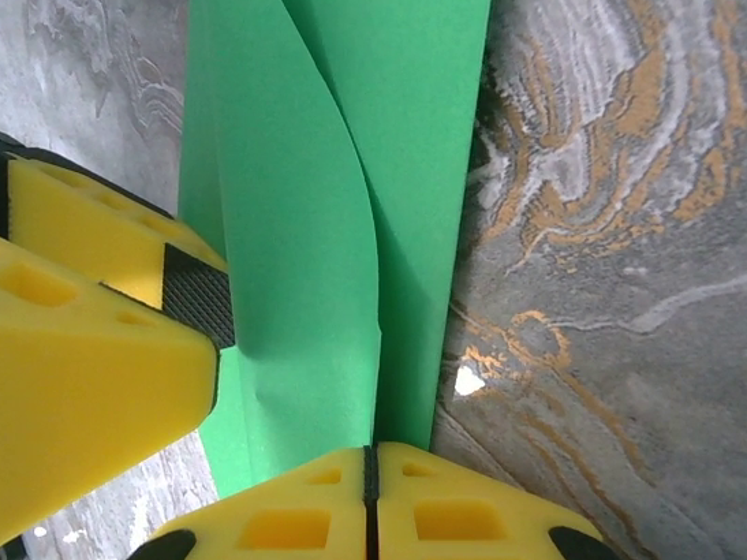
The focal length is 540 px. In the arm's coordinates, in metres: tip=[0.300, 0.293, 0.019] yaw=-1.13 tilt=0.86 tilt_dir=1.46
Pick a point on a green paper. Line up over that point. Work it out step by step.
Green paper: pixel (299, 388)
Where the gripper would land: (393, 462)
Gap right in the picture ≈ -0.018 m
Gap up in the picture ≈ 0.012 m
Picture right, in the arm's axes = (cos(yaw), sin(yaw)) = (cos(-1.13), sin(-1.13)) = (0.427, -0.904)
Picture up, in the arm's axes = (-sin(yaw), cos(yaw)) = (0.904, 0.427)
Move = gap right * picture right + gap up * picture up = -0.018 * (0.427, -0.904) + 0.012 * (0.904, 0.427) = (0.003, 0.021) m
Target = tip + move = (0.300, 0.293) + (0.003, 0.021) = (0.303, 0.314) m
Length of the move = sqrt(0.003^2 + 0.021^2) = 0.021 m
Already lined up (within 0.02 m)? 0.021 >= 0.02, so no
